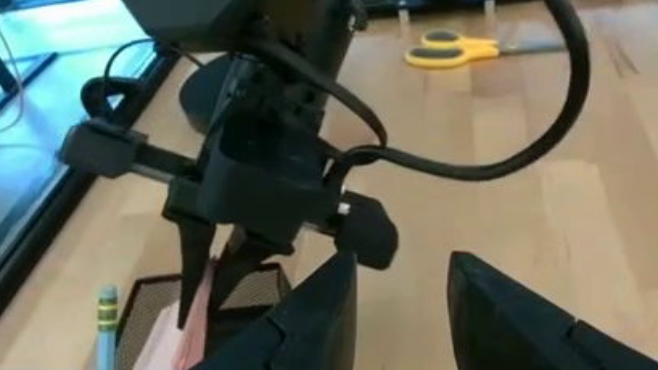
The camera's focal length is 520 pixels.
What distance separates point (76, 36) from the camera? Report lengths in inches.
Roughly 123.9 in.

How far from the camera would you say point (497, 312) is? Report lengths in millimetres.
I'd estimate 76 mm.

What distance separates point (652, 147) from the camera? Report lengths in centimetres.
Point (652, 147) sits about 41.2 cm away.

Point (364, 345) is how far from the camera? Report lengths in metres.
Around 0.340 m.

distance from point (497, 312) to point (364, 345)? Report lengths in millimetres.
approx 278 mm

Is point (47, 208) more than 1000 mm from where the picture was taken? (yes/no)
No.

